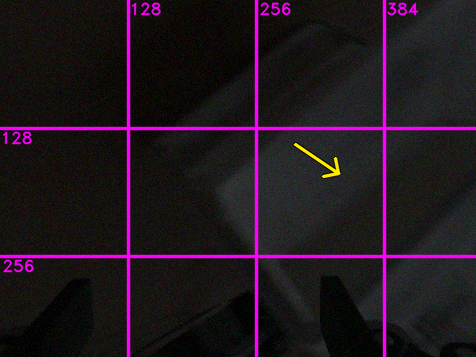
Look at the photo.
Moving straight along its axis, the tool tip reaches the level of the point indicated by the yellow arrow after 7 inches.
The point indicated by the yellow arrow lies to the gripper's right.
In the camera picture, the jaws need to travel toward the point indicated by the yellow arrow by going up.
